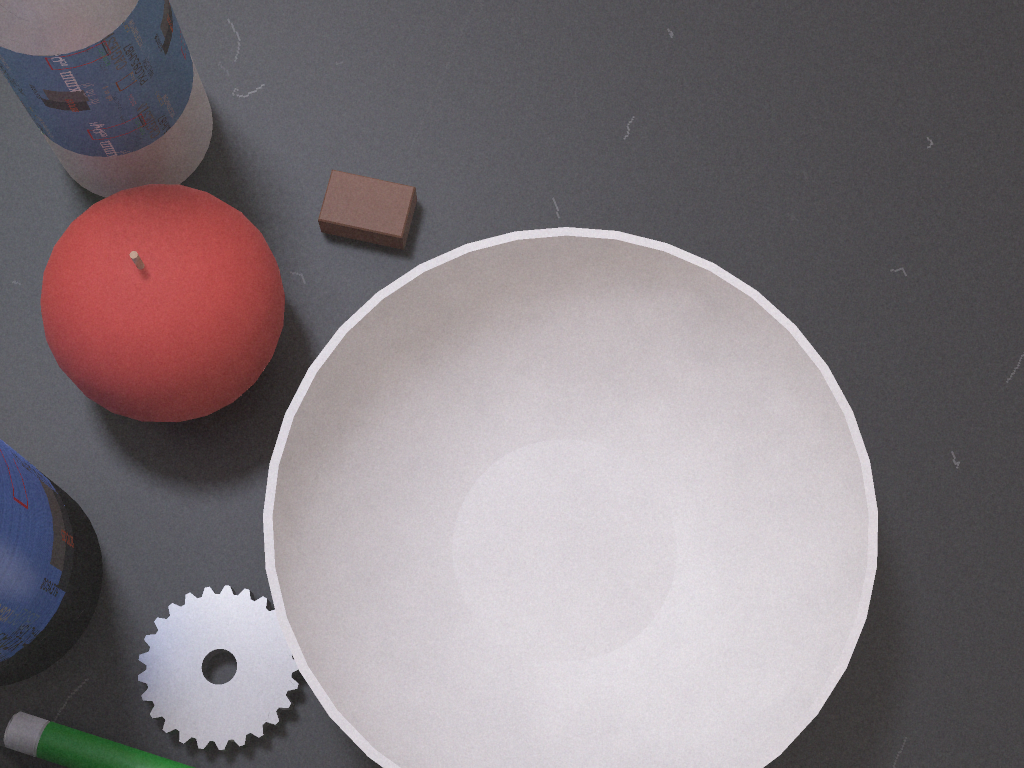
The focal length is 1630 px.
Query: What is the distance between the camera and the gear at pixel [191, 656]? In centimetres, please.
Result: 55.1 cm.
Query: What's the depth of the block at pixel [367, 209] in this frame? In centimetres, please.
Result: 59.3 cm.
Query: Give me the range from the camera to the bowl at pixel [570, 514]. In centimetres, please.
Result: 57.1 cm.
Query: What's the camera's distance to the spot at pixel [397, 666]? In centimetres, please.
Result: 54.0 cm.
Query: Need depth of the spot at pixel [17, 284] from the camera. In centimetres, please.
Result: 59.8 cm.
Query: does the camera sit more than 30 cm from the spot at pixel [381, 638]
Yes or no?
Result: Yes.
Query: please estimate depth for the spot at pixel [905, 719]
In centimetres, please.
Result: 55.5 cm.
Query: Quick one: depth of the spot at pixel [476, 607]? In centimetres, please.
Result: 56.1 cm.
